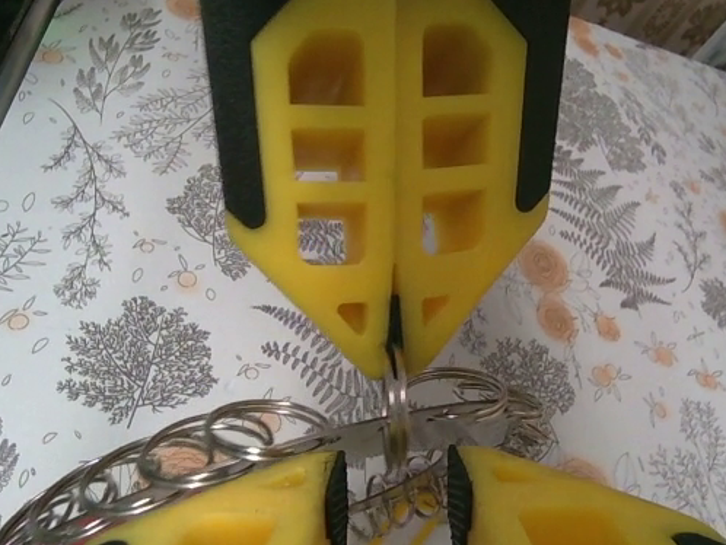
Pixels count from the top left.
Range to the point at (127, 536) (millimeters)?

68

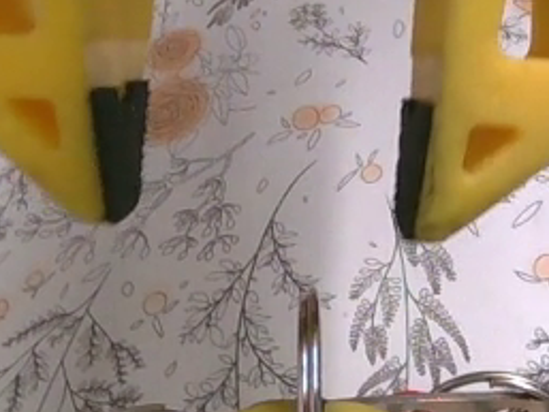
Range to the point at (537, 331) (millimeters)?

245

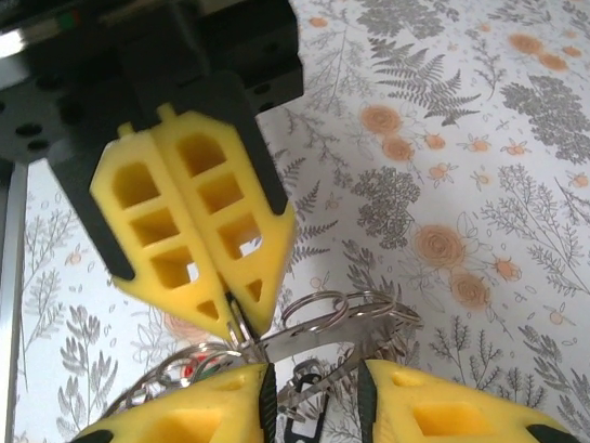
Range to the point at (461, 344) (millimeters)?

289

